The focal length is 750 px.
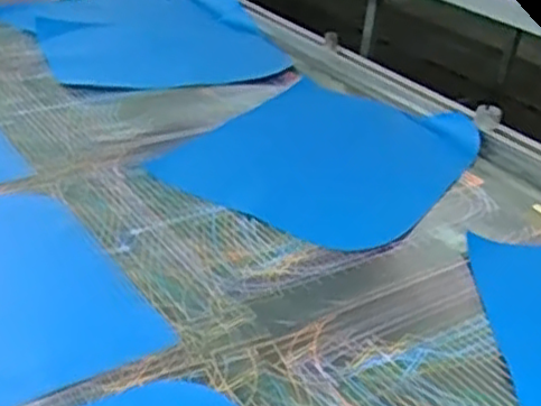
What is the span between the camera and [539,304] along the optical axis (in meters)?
0.812

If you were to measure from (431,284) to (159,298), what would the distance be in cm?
29.7

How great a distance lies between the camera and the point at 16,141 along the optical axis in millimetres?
1030

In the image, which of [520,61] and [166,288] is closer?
[166,288]

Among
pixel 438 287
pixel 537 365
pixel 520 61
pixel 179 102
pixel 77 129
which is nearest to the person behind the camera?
pixel 537 365

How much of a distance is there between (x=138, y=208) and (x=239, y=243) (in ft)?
0.441

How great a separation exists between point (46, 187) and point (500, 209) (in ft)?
1.869

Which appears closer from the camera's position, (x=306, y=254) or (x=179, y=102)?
(x=306, y=254)

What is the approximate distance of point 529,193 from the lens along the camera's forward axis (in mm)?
1010

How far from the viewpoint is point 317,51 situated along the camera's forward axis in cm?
133.6

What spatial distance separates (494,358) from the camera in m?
0.734

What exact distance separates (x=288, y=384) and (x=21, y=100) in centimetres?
63.5

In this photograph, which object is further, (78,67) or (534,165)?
(78,67)

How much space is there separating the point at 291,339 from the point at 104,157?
0.392m

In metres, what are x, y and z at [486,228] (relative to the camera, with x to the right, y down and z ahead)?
(0.264, 0.031, 0.921)

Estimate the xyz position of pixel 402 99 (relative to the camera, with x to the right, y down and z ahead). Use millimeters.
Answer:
(214, -168, 1220)

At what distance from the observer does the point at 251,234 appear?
0.868 metres

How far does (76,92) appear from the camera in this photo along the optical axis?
1.138m

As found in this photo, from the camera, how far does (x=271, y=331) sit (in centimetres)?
73.8

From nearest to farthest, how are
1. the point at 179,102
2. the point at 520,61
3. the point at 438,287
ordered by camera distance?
the point at 438,287 → the point at 179,102 → the point at 520,61

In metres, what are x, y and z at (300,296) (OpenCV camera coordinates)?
(0.032, 0.098, 0.786)

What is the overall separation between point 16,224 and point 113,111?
0.286 m

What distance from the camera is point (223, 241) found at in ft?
2.793
